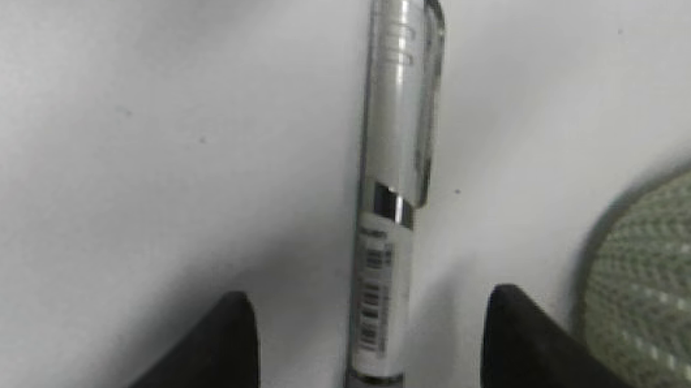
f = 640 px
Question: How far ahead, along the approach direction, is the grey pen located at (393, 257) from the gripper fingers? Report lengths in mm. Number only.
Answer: 14

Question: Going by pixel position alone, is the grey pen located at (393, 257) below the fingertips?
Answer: no

